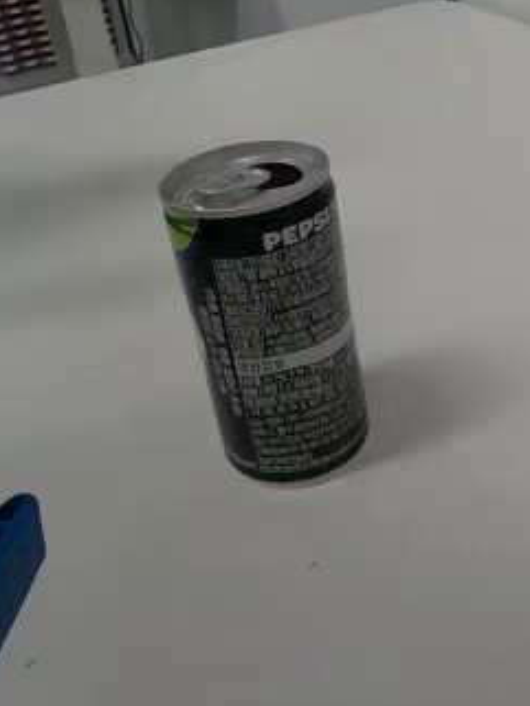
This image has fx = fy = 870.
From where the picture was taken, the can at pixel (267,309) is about 25.8 cm away.
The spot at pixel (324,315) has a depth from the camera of 26.7 cm.
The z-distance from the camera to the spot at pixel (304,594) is 25.8 cm.
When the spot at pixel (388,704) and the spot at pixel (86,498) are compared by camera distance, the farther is the spot at pixel (86,498).
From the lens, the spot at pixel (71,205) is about 53.9 cm away.
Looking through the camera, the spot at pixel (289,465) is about 29.2 cm away.
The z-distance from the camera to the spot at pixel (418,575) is 25.5 cm.
